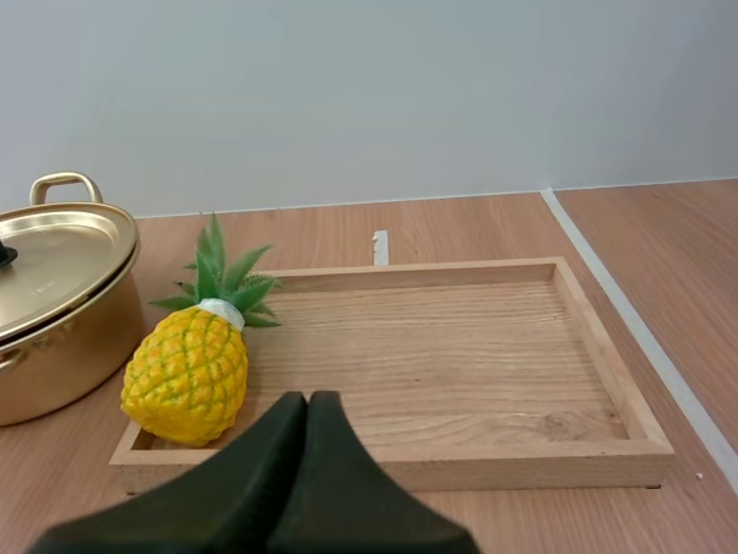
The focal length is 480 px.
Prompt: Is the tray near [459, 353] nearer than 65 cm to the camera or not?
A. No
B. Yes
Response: B

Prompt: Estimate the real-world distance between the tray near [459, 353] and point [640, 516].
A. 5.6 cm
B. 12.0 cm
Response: B

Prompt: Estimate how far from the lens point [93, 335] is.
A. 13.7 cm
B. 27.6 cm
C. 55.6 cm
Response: B

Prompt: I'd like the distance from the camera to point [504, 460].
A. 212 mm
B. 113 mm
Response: A

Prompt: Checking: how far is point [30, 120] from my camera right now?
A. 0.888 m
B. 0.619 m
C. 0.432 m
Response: C

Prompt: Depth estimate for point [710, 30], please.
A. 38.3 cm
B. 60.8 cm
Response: A

